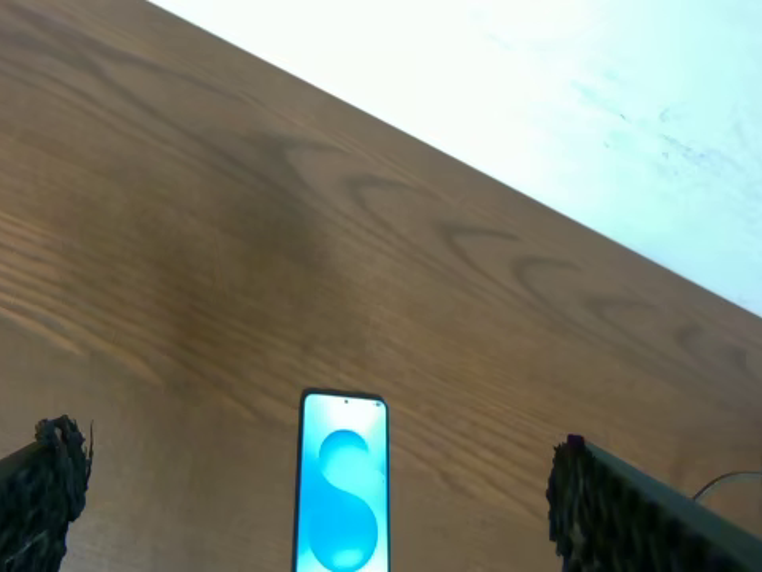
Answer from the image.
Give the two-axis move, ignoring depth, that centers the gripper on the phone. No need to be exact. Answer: I'd say 17 mm to the right and 254 mm down.
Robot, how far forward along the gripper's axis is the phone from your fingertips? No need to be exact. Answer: I'd say 203 mm.
